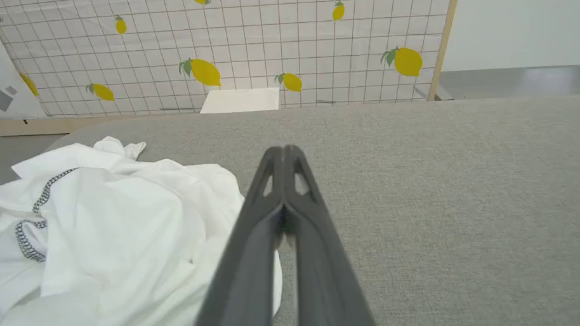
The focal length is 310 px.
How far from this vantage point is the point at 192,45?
83.3 centimetres

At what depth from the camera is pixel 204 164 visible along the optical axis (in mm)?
308

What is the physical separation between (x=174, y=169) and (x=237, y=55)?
2.138 ft

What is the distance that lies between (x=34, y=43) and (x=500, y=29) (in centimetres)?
144.8

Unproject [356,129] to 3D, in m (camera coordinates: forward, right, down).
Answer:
(0.375, 0.079, -0.041)

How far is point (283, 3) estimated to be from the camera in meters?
0.768

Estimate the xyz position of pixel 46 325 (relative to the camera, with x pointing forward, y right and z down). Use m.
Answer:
(0.136, -0.110, 0.074)

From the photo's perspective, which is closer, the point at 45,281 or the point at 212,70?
the point at 45,281

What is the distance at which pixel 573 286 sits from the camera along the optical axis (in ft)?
0.720

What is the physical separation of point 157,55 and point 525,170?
0.878 metres

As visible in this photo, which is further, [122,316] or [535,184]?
[535,184]

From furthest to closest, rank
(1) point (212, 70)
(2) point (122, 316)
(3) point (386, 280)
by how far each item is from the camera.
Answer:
(1) point (212, 70), (3) point (386, 280), (2) point (122, 316)

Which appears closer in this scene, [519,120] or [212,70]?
[519,120]

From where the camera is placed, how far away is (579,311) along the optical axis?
8.17 inches

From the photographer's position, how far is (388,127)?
374 millimetres

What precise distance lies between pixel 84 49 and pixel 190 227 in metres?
0.906

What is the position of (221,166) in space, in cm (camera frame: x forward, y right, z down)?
(33.4, -7.4, 0.3)

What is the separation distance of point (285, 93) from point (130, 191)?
0.783 metres

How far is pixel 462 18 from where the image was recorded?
0.975 metres

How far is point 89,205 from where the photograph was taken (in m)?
0.204

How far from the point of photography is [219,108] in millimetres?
863

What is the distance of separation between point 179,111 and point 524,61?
1196mm

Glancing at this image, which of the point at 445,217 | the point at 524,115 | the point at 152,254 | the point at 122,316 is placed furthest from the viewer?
the point at 524,115
